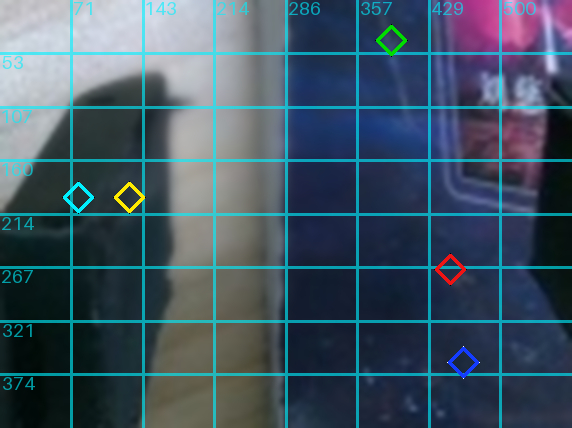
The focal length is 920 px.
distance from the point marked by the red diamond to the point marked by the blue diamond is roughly 0.013 metres
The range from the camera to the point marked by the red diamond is 0.130 metres.
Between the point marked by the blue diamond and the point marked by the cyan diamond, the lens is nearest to the point marked by the cyan diamond.
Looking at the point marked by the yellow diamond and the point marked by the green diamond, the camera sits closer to the point marked by the yellow diamond.
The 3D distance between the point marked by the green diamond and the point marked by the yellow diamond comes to 0.070 metres.
